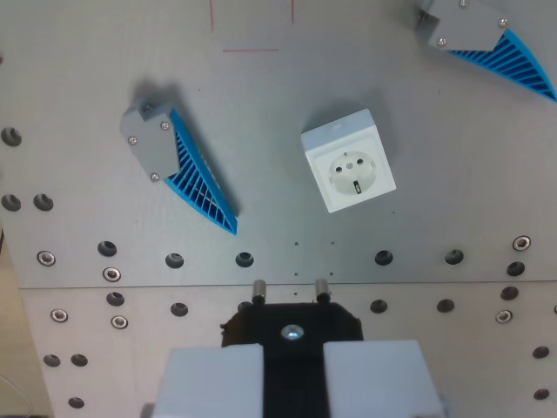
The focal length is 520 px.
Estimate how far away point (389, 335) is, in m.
0.576
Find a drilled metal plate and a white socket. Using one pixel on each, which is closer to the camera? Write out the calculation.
Drilled metal plate: pixel (468, 137), depth ≈ 47.2 cm
White socket: pixel (345, 152), depth ≈ 42.7 cm
Compare the depths: 42.7 < 47.2
Answer: white socket
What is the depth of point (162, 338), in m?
0.572
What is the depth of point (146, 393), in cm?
61.0
